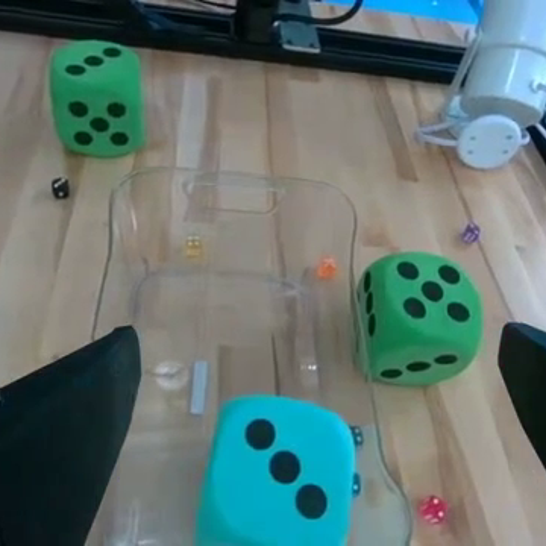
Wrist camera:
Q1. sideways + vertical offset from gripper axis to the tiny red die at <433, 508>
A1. In the gripper frame, pointing the fingers straight at the tiny red die at <433, 508> calls for a shift of 8.9cm right and 21.3cm down.

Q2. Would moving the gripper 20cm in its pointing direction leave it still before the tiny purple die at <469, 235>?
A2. Yes

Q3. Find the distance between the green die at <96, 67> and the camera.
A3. The estimated depth of the green die at <96, 67> from the camera is 44.0cm.

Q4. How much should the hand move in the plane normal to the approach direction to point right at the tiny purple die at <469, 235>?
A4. Aligning the claw with the tiny purple die at <469, 235> in the tool frame takes 17.6cm right and 8.7cm down.

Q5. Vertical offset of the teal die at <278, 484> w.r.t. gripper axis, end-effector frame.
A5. Seen from the wrist camera, the teal die at <278, 484> sits off the gripper axis vertically, at 13.7cm down.

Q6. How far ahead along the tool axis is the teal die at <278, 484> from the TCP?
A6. The approach depth from the fingertips to the teal die at <278, 484> is about 10.5cm.

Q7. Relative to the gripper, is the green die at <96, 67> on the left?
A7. Yes

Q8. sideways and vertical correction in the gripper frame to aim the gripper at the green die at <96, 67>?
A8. In the tool frame, pointing the fingers straight at the green die at <96, 67> calls for a shift of 18.1cm left and 7.3cm up.

